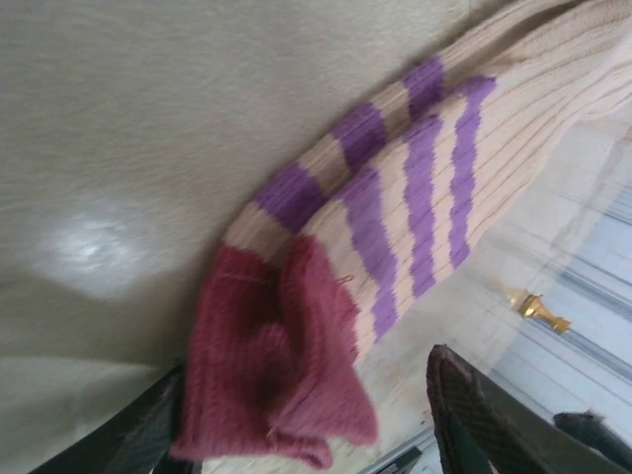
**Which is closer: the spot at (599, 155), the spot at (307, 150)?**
the spot at (307, 150)

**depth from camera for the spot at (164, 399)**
about 0.070 metres

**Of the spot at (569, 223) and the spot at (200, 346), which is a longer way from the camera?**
the spot at (569, 223)

